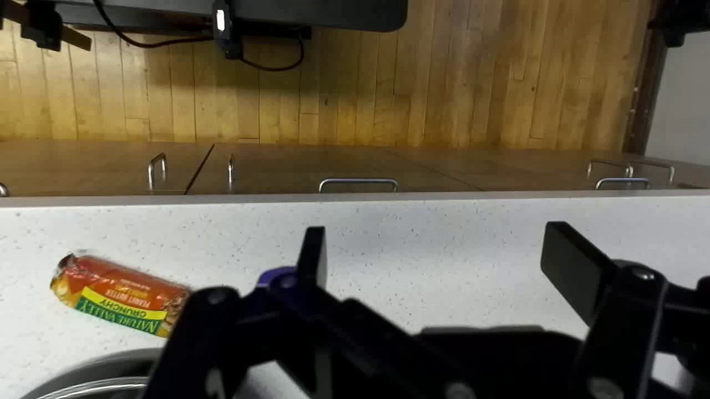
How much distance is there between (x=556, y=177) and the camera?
0.817 m

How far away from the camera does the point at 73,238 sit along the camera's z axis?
340mm

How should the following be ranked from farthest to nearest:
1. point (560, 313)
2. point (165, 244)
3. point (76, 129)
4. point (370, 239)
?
point (76, 129), point (560, 313), point (370, 239), point (165, 244)

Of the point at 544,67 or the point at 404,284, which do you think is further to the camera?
the point at 544,67

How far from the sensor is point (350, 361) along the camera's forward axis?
0.087 m

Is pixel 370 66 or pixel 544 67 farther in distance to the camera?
pixel 544 67

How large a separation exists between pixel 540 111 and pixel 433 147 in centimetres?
42.8

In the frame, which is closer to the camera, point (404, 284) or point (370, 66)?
point (404, 284)

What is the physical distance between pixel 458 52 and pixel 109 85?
3.366 ft

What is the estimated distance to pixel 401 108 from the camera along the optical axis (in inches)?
51.16

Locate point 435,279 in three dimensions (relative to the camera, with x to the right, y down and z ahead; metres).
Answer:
(0.085, 0.094, 0.447)

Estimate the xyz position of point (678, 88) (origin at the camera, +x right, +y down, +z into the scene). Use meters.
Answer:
(1.133, -0.376, 1.435)

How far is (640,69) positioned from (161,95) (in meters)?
1.664

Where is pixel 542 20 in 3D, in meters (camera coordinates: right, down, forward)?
(0.621, -0.591, 1.367)

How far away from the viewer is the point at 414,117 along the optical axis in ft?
4.322

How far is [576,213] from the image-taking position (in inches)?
18.72

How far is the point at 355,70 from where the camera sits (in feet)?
4.050

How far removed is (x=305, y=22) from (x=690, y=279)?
0.605 metres

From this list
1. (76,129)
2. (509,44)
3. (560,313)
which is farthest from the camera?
(509,44)

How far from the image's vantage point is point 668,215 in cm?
51.3

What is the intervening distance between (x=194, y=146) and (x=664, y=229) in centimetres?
97.1

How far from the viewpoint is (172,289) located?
14.08 inches

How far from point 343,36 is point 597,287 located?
1.198 m
